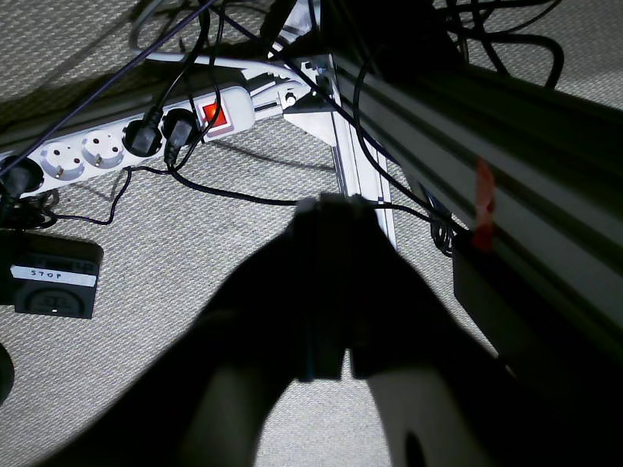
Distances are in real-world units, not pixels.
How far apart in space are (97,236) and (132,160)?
0.553ft

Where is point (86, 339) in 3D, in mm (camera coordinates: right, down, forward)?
(-325, 153, 621)

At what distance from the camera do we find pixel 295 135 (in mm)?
525

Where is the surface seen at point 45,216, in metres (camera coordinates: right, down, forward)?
(-0.315, -0.021, 0.511)

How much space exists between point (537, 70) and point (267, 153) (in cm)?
40.5

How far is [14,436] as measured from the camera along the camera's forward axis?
692mm

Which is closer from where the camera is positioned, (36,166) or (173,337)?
(36,166)

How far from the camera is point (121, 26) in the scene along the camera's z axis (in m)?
0.433

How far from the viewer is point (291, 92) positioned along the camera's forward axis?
444 millimetres

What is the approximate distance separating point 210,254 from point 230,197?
0.304 ft

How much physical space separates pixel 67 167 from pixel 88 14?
0.506 ft

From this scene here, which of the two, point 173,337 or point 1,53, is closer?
point 1,53

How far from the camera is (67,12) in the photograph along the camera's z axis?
421mm

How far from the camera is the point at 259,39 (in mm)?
426

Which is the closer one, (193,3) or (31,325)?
(193,3)

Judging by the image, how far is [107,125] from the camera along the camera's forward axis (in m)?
0.410

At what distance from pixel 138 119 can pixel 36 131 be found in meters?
0.108

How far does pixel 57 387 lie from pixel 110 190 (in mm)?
349

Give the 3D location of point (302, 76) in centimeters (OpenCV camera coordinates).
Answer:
(-0.9, -15.3, 41.1)

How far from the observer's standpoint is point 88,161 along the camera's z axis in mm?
428

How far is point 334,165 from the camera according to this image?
21.57 inches
